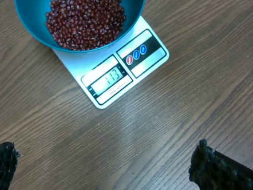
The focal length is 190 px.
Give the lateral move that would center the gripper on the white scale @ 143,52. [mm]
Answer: Right by 60 millimeters
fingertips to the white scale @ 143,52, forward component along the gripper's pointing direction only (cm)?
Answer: 23.1 centimeters
